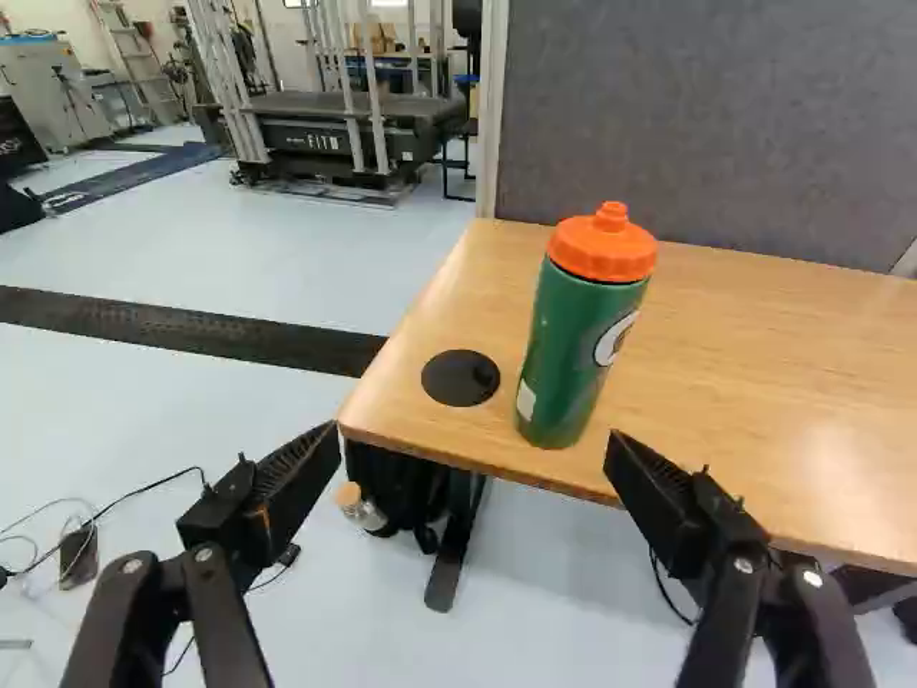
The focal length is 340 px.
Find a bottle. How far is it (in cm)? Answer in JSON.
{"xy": [578, 351], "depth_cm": 23.2}
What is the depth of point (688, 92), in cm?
54.4
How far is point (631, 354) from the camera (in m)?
0.417
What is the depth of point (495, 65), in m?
0.580
